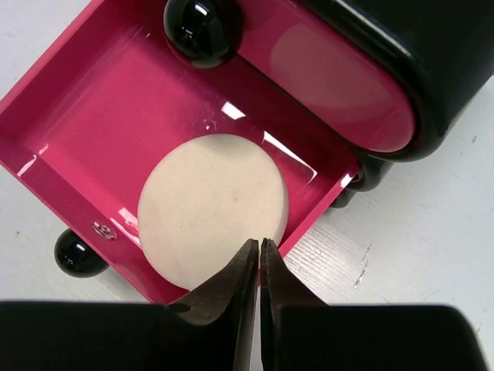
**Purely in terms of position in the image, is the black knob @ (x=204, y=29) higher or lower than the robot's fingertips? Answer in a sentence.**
In the image, the black knob @ (x=204, y=29) appears higher than the robot's fingertips.

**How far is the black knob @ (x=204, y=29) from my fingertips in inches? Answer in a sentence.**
The separation between the fingertips and the black knob @ (x=204, y=29) measures 3.5 inches.

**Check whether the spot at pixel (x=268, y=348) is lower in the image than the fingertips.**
Yes.

